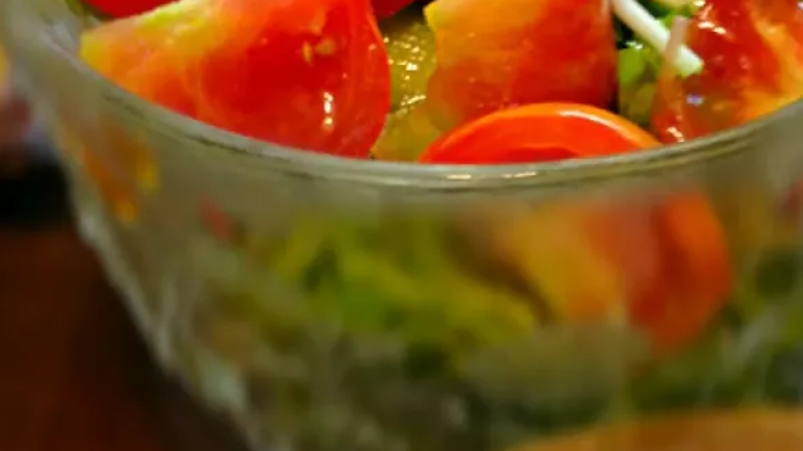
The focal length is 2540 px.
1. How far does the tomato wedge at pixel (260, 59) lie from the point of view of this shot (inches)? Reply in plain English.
The camera sees the tomato wedge at pixel (260, 59) at a depth of 16.1 in.
